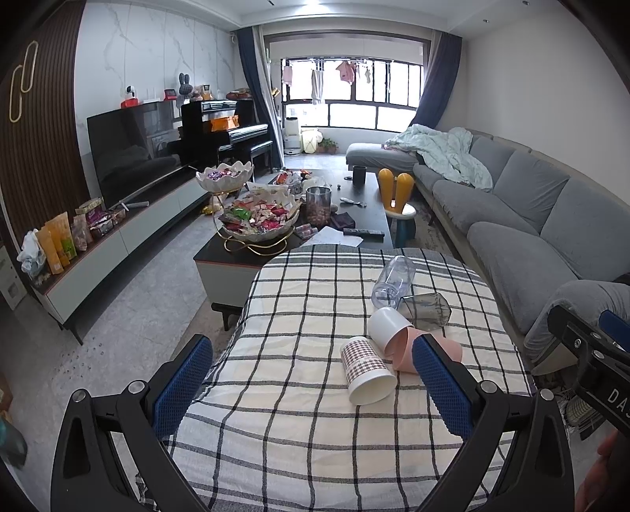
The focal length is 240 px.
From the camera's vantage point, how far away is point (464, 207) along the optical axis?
1186 millimetres

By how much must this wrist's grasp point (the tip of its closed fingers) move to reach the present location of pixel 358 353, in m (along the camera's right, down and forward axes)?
(0.068, 0.091, 0.201)

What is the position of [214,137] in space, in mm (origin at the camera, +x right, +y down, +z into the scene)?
(-959, -1268, 1989)

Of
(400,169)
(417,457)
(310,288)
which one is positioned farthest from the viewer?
(400,169)

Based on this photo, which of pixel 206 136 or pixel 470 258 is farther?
pixel 206 136

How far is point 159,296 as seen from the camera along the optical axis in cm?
117.8

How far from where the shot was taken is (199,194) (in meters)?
1.96

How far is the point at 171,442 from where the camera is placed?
229 mm

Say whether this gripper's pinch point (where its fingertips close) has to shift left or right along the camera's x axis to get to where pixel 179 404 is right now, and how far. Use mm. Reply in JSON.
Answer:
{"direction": "left", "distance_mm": 48}

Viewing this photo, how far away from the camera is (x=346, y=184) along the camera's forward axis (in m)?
1.40

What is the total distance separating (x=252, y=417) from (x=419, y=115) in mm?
3549

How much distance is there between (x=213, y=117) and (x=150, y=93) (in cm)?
87.8

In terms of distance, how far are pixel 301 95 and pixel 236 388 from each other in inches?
186.85

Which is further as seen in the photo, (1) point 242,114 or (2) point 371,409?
(1) point 242,114

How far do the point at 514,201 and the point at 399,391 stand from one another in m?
1.74

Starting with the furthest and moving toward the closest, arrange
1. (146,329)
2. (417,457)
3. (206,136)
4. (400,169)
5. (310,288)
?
1. (400,169)
2. (206,136)
3. (146,329)
4. (310,288)
5. (417,457)

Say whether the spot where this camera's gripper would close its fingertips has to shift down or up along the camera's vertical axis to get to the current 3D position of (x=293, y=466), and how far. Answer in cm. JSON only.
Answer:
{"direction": "down", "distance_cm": 22.6}

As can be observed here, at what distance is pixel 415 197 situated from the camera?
2278 mm

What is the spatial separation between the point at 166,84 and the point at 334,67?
3.06 metres

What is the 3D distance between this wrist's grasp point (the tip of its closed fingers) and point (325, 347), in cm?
29.3

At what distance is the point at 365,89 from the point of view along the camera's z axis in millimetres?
3532

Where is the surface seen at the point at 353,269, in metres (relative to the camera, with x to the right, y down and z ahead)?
(0.100, 0.007, 0.578)

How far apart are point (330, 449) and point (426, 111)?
356.6 centimetres

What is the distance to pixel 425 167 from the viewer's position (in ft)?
6.31

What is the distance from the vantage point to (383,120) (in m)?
3.92

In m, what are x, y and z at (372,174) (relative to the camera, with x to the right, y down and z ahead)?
(0.425, -0.650, 1.581)

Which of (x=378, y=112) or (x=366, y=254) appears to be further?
(x=378, y=112)
